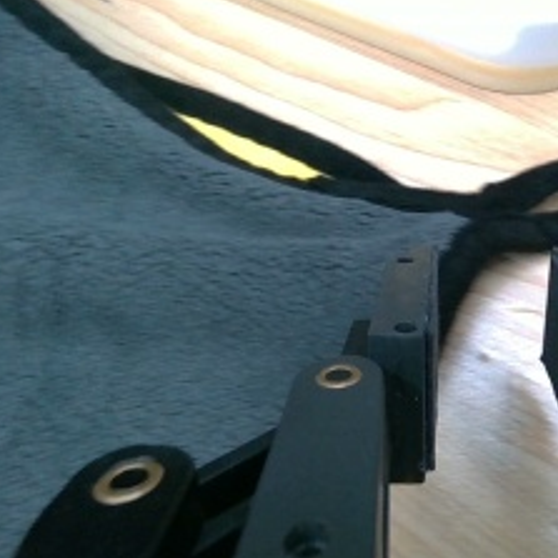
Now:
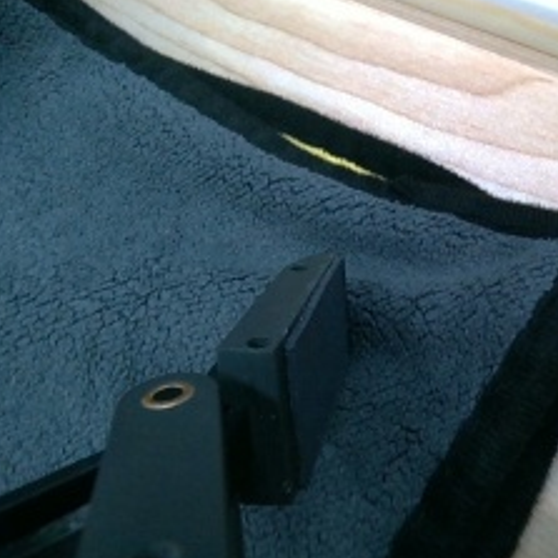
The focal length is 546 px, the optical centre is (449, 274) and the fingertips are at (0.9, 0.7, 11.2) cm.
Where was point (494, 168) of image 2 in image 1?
[410, 167]
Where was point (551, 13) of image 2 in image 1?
[462, 48]
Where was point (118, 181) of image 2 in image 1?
[62, 169]
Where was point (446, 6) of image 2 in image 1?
[376, 37]
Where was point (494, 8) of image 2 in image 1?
[415, 40]
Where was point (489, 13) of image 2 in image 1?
[410, 44]
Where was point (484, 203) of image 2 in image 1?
[391, 190]
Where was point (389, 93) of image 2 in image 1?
[323, 104]
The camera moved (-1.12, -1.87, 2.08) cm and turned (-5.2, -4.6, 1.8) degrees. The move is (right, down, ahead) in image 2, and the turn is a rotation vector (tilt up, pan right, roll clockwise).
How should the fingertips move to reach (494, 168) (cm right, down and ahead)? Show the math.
In image 1: (410, 167)
Lens distortion: small
Corrected for the turn = (410, 167) rotated by (5.2, 4.6, -1.8) degrees = (449, 115)
Shift in y = 115 − 168 = -53 px
Pixels from centre = 115 − 274 = -159 px
Depth = (focal length × move down − pixels from centre × move ahead) / shift = (546 × (-1.87) − (-159) × 2.08) / (-53) = (-1021.02 − (-330.72)) / (-53) = -690.3 / (-53) = 13.0 cm
Right of the camera = (x − centre x) × depth / focal length = (494 − 449) × 13.0 / 546 = 1.1 cm
Down from the camera = (y − centre y) × depth / focal length = (168 − 274) × 13.0 / 546 = -2.5 cm
Offset = (right, down, depth) − fingertips = (1.1, -2.5, 13.0) − (0.9, 0.7, 11.2) = (0.2, -3.2, 1.8) cm
If I closed now, would that point be between the fingertips? no
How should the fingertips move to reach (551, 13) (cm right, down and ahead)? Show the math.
In image 1: (462, 48)
Lens distortion: small
Corrected for the turn = (462, 48) rotated by (5.2, 4.6, -1.8) degrees = (499, -15)
Shift in x = 499 − 551 = -52 px
Pixels from centre = 499 − 449 = 50 px
Depth = (focal length × move right − pixels from centre × move ahead) / shift = (546 × (-1.12) − 50 × 2.08) / (-52) = (-611.52 − 104) / (-52) = -715.52 / (-52) = 13.8 cm
Right of the camera = (x − centre x) × depth / focal length = (551 − 449) × 13.8 / 546 = 2.6 cm
Down from the camera = (y − centre y) × depth / focal length = (13 − 274) × 13.8 / 546 = -6.6 cm
Offset = (right, down, depth) − fingertips = (2.6, -6.6, 13.8) − (0.9, 0.7, 11.2) = (1.7, -7.3, 2.6) cm
If I closed now, would that point be between the fingertips? no
